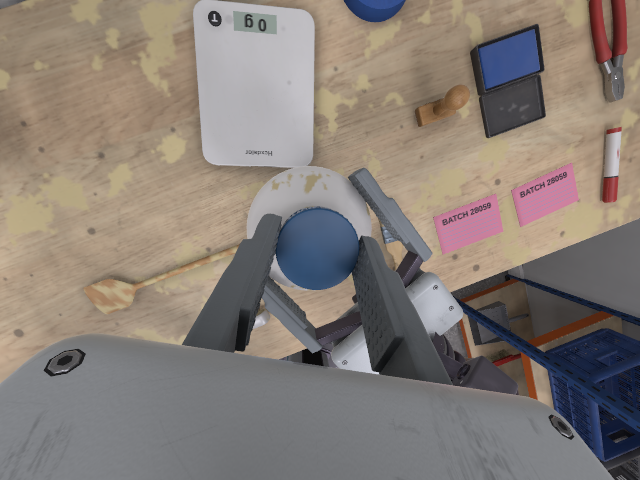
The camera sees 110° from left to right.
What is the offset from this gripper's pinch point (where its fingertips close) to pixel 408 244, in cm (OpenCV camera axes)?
(7.6, 0.8, 4.4)

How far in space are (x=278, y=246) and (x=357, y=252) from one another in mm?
45

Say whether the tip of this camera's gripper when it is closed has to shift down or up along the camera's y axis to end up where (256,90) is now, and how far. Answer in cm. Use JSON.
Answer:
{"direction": "up", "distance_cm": 21.9}

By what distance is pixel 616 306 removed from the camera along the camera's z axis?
0.989m

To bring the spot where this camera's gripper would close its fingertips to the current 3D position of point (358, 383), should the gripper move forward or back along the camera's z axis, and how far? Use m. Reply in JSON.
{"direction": "back", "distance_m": 0.101}

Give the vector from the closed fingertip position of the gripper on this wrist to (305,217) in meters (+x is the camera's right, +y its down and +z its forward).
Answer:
(-0.007, -0.008, -0.024)

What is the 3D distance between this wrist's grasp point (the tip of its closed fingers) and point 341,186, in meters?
0.053

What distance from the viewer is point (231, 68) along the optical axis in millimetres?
328

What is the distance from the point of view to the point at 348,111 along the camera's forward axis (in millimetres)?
371

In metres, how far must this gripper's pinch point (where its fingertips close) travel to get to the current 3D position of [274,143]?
0.262

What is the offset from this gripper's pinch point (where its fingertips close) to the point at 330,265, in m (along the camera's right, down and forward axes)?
(0.007, 0.019, -0.017)

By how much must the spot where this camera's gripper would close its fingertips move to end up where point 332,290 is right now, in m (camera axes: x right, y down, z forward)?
(0.025, 0.099, 0.277)

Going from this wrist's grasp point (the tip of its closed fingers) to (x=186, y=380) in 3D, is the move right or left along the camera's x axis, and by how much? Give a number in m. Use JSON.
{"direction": "left", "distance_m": 0.021}

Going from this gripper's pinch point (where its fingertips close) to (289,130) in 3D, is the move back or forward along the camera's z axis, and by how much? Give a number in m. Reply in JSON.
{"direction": "forward", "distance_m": 0.204}

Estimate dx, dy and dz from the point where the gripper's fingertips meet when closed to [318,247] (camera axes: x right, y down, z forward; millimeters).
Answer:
(0, 9, -20)

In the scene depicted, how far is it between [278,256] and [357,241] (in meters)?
0.045

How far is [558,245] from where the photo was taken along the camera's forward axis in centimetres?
45.5

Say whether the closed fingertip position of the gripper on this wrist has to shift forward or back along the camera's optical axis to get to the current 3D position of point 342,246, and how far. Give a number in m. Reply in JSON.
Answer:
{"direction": "back", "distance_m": 0.018}

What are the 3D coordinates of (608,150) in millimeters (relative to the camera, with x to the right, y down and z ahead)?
(538, -167, 420)

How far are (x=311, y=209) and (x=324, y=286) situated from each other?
0.148ft
